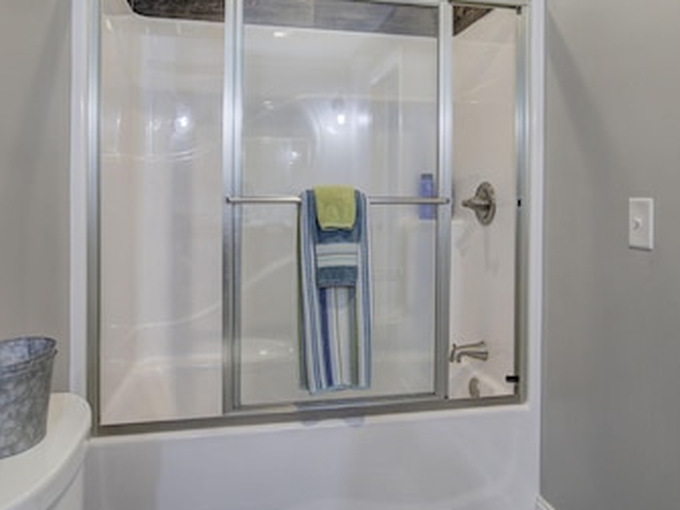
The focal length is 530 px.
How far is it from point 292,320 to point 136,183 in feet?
3.27

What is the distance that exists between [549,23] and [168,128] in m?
1.56

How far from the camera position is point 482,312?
7.13 ft

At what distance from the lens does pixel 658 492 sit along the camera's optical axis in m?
1.36

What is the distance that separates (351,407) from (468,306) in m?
0.71

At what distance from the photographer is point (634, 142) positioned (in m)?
1.35

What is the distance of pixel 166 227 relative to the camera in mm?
2332

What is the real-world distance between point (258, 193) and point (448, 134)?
2.20 ft

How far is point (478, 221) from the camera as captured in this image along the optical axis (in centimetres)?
216

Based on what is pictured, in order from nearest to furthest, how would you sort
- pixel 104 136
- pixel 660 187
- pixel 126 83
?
pixel 660 187 < pixel 104 136 < pixel 126 83

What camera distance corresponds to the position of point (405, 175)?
6.09 feet

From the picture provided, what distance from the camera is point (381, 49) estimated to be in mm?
1877

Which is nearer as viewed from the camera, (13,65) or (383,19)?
(13,65)

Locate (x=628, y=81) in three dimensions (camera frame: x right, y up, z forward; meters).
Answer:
(0.77, 0.47, 1.35)

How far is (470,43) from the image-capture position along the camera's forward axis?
1994mm

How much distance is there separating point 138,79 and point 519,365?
1.87 meters

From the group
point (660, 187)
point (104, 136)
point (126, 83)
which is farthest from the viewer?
point (126, 83)

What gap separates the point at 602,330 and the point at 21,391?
1410 millimetres

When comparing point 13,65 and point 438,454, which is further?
point 438,454

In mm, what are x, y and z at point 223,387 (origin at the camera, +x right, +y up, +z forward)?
(-361, -402, 1743)

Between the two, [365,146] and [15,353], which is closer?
[15,353]

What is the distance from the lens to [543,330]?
72.5 inches

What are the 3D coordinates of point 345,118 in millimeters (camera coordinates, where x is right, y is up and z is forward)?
(21, 512, 1913)
